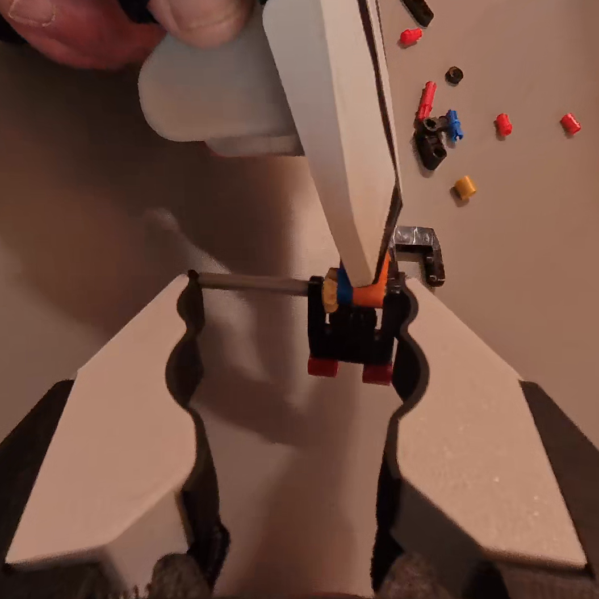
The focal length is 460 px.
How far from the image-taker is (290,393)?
0.156 m

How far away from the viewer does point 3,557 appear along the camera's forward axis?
5.9cm

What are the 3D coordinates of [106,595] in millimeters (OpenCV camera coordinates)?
(-26, 40, 60)

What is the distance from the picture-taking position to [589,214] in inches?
8.80

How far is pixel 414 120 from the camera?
0.696 feet

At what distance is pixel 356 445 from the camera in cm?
15.7

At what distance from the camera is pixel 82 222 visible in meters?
0.156

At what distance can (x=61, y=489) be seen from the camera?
0.221ft

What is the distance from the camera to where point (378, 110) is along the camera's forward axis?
0.105 m

